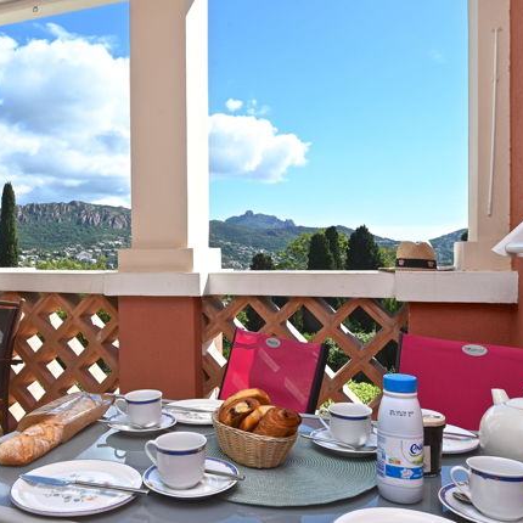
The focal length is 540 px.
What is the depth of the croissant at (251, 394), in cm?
81.2
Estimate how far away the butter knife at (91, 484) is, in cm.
65.5
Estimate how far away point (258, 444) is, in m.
0.719
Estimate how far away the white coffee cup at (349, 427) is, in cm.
81.5
